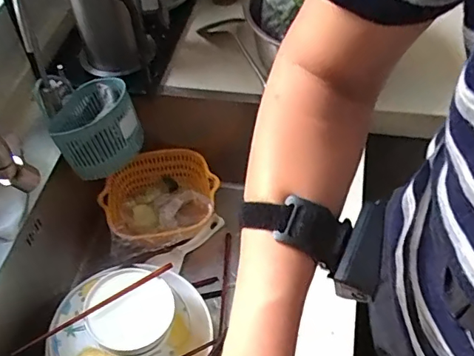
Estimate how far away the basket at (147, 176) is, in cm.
90.2
